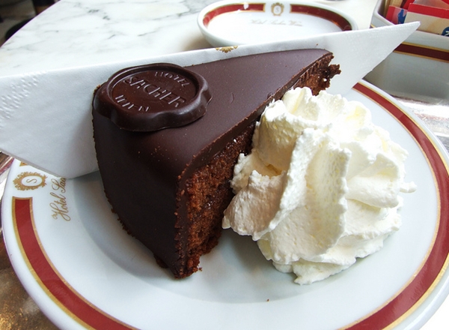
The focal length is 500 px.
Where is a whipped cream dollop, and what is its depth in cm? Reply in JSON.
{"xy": [318, 185], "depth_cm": 18.5}
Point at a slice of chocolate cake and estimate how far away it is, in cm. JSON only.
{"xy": [187, 142], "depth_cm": 17.1}
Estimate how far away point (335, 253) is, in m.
0.190
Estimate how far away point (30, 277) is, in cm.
17.4
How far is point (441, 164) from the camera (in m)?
0.222
